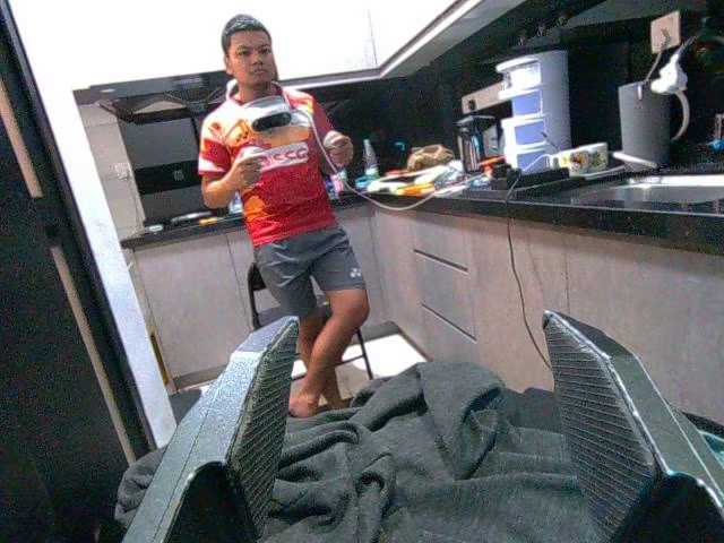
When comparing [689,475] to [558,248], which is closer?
[689,475]

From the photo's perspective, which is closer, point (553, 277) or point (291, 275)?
point (553, 277)

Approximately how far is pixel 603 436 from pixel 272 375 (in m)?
0.06

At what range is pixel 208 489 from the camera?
0.222ft

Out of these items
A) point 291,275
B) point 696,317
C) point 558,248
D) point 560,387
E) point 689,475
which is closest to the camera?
point 689,475

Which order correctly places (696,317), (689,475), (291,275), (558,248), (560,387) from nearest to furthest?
(689,475) < (560,387) < (696,317) < (558,248) < (291,275)

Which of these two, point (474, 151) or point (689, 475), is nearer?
point (689, 475)

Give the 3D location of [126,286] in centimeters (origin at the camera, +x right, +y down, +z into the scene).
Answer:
(-55.2, 3.7, 104.9)

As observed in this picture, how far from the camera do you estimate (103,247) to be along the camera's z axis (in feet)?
3.19

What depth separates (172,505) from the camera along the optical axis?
0.06 metres

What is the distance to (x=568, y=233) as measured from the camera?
0.97 meters

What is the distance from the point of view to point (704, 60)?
1.05 m

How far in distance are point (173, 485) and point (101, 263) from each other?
1038 millimetres

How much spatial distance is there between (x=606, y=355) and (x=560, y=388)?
2.4 centimetres

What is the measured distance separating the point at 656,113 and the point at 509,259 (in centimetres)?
48.9

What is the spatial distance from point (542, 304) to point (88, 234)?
100.8cm

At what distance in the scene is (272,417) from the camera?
0.09 meters

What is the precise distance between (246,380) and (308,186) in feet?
4.77

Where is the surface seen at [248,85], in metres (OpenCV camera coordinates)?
(-0.372, -0.572, 1.426)

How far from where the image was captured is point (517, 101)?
1.51 meters

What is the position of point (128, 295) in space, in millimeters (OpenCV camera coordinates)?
(-545, 57, 1045)

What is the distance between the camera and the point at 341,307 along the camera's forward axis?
1.46 metres

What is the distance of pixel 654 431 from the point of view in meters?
0.07
